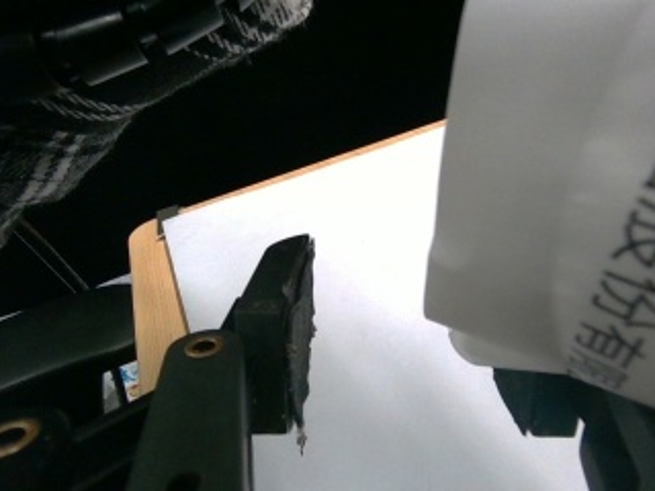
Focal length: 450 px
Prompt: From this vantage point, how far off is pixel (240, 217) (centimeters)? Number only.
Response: 36.3

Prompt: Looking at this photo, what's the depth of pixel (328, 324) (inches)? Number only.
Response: 9.9

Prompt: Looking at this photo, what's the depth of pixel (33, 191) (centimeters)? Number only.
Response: 10.9

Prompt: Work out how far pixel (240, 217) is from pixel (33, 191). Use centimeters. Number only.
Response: 25.4

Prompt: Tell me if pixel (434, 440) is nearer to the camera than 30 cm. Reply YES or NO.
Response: YES

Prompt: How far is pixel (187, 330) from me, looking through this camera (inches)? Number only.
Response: 11.6

